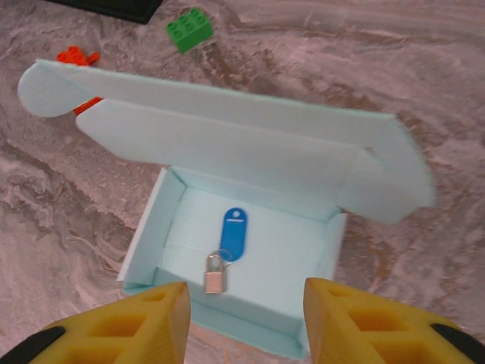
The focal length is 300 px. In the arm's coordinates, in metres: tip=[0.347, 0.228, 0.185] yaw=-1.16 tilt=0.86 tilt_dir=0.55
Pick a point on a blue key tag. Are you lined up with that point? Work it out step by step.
Blue key tag: at (233, 230)
Spot straight below the gripper: (281, 303)
Gap right in the image ~ -0.038 m
Gap up in the image ~ 0.063 m
Image right, in the arm's axes = (cos(yaw), sin(yaw)) = (cos(-1.16), sin(-1.16)) = (0.399, -0.917)
Image up, in the arm's axes = (-sin(yaw), cos(yaw)) = (0.917, 0.399)
Move = gap right * image right + gap up * image up = -0.038 * (0.399, -0.917) + 0.063 * (0.917, 0.399) = (0.043, 0.060) m
Target = tip + move = (0.347, 0.228) + (0.043, 0.060) = (0.390, 0.288) m
Distance to move = sqrt(0.043**2 + 0.060**2) = 0.074 m
Lined up (within 0.02 m)? 0.074 >= 0.02, so no
